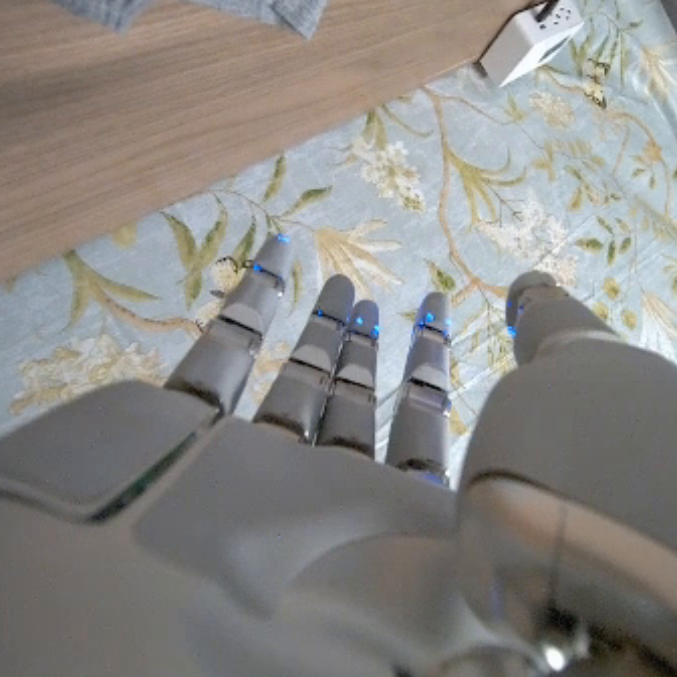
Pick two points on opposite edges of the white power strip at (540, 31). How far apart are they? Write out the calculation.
True size ≈ 15.0 cm
Endpoints: (483, 69), (576, 8)
Size in pixels = √((576 − 483)² + (69 − 8)²) = 111 px
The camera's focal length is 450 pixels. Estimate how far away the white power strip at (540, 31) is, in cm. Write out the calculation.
Depth = focal length × true size ÷ size in pixels = 450 × 15.0 ÷ 111 = 60.8 cm
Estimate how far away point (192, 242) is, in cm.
39.6
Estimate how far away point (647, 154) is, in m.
0.739
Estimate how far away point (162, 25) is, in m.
0.237
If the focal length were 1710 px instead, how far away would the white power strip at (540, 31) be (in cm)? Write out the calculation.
Depth = focal length × true size ÷ size in pixels = 1710 × 15.0 ÷ 111 = 231.1 cm
